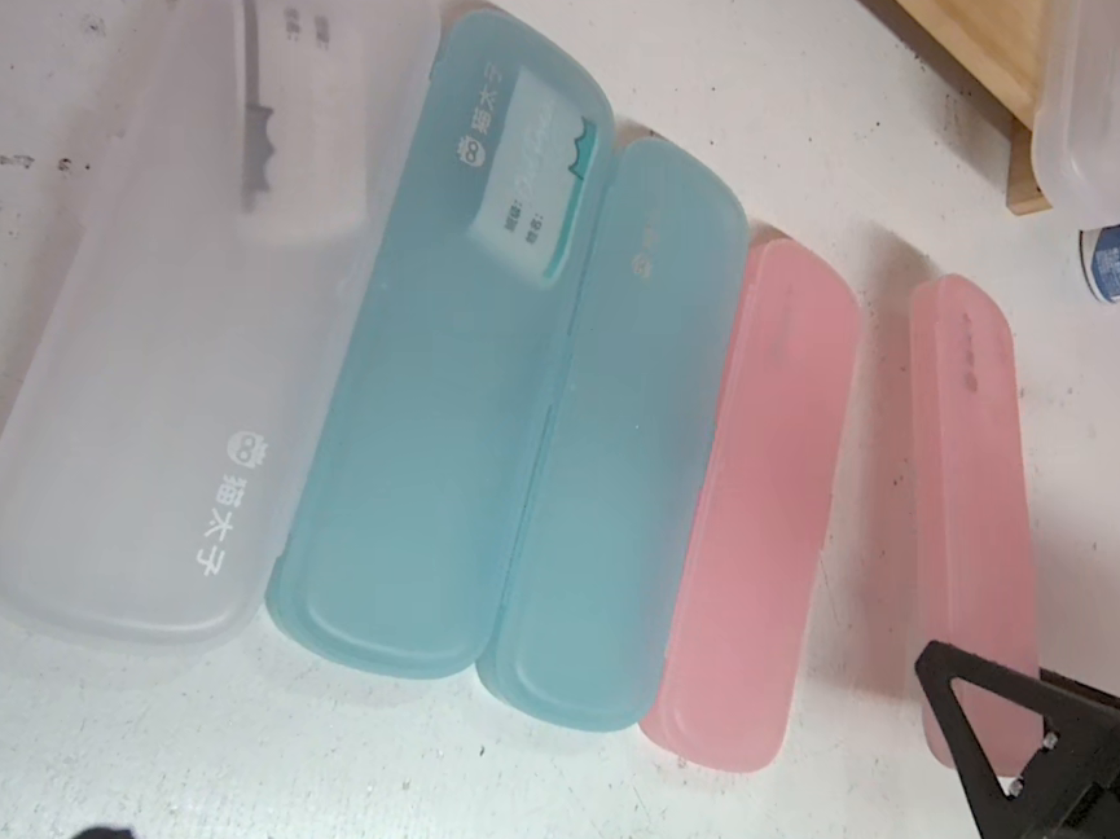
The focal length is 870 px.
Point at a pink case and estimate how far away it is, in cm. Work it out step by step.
Location: (715, 720)
Opposite edges: (705, 764), (820, 261)
Size in the image = sqrt((820 - 705)**2 + (764 - 261)**2) = 516 px
True size ~ 21.9 cm
Depth = focal length * true size / size in the image = 870 * 21.9 / 516 = 36.9 cm
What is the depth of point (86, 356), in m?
0.233
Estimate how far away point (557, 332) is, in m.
0.325
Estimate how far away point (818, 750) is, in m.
0.410
